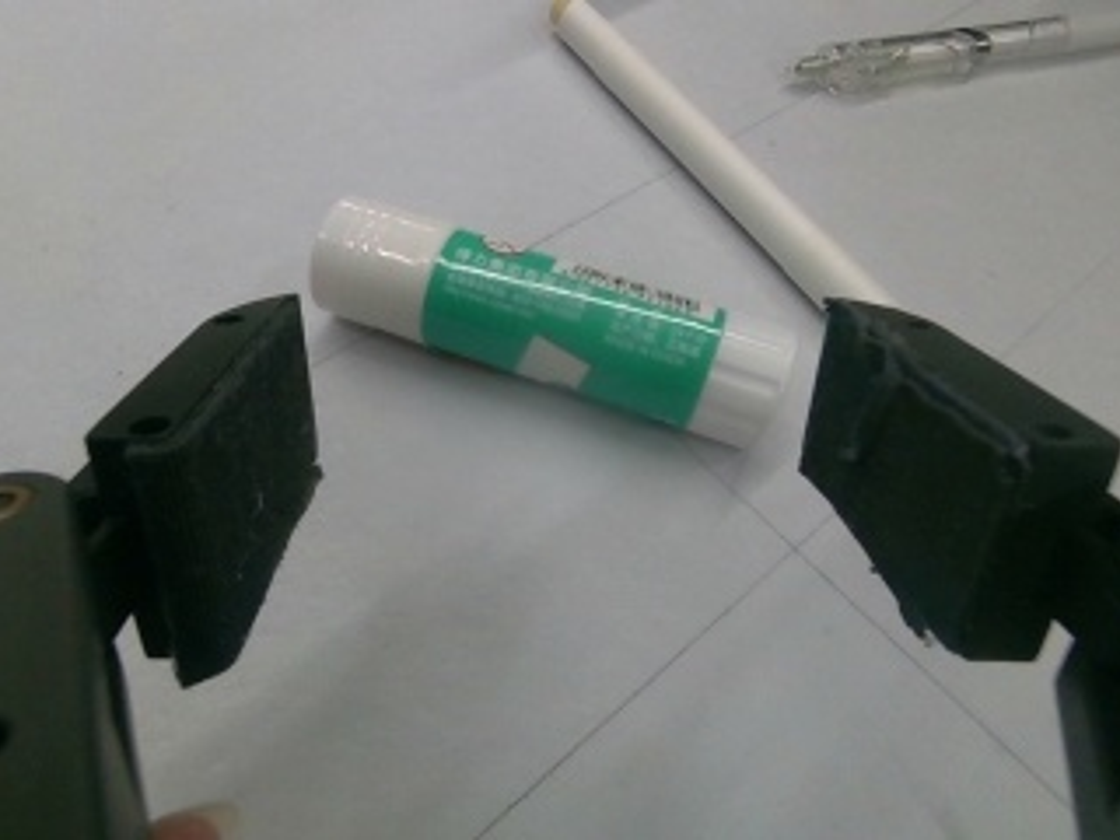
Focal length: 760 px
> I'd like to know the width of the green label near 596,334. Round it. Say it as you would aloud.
two centimetres
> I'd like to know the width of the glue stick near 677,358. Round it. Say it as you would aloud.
two centimetres
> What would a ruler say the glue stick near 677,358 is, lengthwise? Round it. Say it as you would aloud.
nine centimetres
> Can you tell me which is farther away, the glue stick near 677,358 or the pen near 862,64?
the pen
